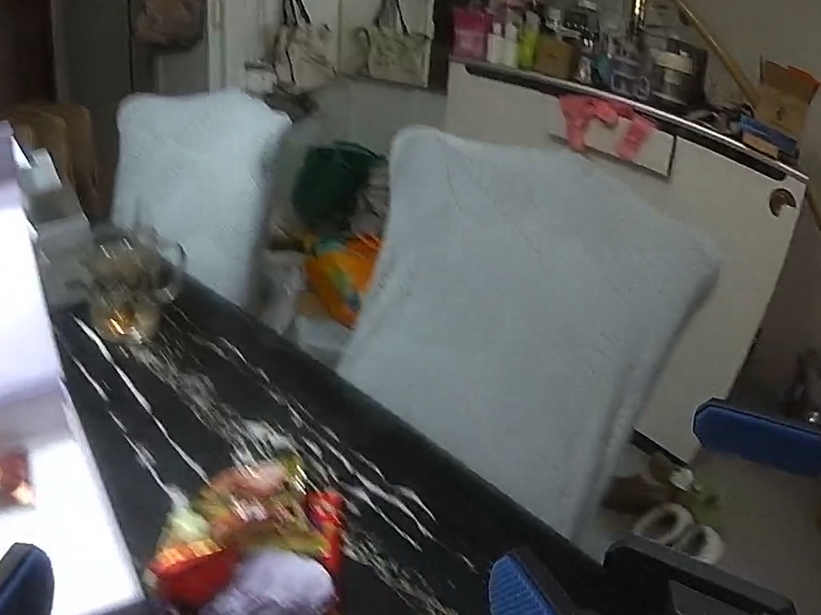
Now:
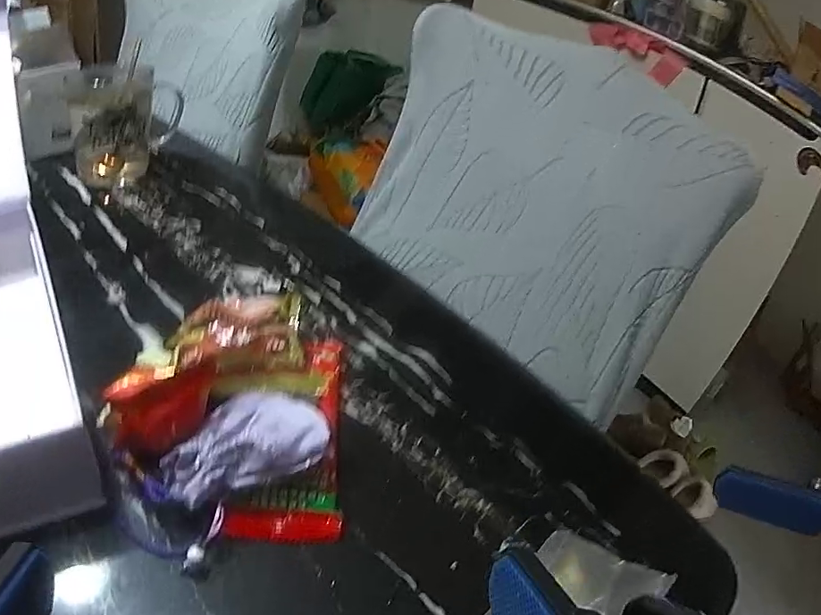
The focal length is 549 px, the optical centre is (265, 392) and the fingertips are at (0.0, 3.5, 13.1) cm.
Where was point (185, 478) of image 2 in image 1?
out of view
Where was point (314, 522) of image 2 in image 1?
out of view
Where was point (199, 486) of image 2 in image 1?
out of view
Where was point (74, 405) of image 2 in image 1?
[127, 568]
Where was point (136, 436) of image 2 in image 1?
[179, 596]
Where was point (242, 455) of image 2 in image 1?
[267, 611]
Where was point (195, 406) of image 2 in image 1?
[224, 571]
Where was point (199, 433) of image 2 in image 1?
[228, 589]
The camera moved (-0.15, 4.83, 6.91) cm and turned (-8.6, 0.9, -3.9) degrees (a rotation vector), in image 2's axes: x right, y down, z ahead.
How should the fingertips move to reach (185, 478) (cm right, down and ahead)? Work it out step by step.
In image 1: out of view, so can't triangulate
Depth ≈ 23.0 cm
Right of the camera = (x - centre x) * depth / focal length = (185 - 265) * 23.0 / 549 = -3.4 cm
Down from the camera = (y - centre y) * depth / focal length = (478 - 392) * 23.0 / 549 = 3.6 cm
Offset = (right, down, depth) - fingertips = (-3.4, 3.6, 23.0) - (0.0, 3.5, 13.1) = (-3.4, 0.1, 9.9) cm
Is that point where the fingertips would close? no
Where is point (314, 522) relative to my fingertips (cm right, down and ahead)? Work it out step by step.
In image 1: out of view, so can't triangulate
Depth ≈ 24.9 cm
Right of the camera ≈ 2.2 cm
Down from the camera ≈ 6.1 cm
Offset = (right, down, depth) - fingertips = (2.2, 6.1, 24.9) - (0.0, 3.5, 13.1) = (2.2, 2.6, 11.8) cm
Is that point where the fingertips would close? no
